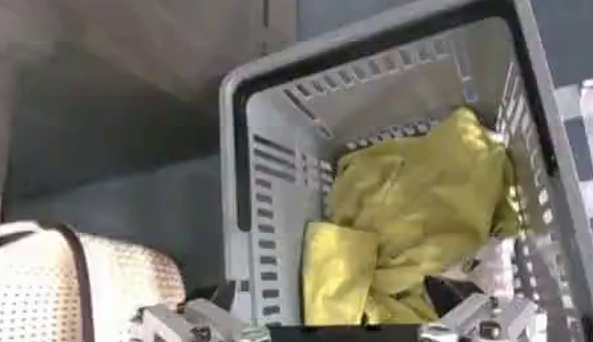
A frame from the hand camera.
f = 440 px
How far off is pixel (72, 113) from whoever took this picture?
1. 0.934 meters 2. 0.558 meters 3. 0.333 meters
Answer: 2
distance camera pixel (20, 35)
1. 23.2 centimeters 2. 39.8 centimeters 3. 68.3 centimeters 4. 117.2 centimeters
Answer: 2
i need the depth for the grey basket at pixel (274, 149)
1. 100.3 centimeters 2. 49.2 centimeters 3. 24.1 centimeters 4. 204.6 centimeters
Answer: 2
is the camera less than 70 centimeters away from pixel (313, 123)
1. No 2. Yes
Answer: 2
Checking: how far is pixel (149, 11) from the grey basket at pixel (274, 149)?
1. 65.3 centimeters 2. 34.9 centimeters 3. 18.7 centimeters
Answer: 3
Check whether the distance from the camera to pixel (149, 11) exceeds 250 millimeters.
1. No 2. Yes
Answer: 2
